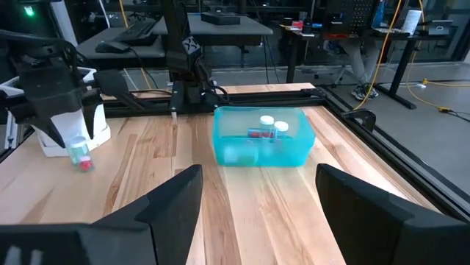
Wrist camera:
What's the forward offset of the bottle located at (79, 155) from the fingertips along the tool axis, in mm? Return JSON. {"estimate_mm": 254}
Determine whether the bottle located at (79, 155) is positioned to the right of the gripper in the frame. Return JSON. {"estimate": false}
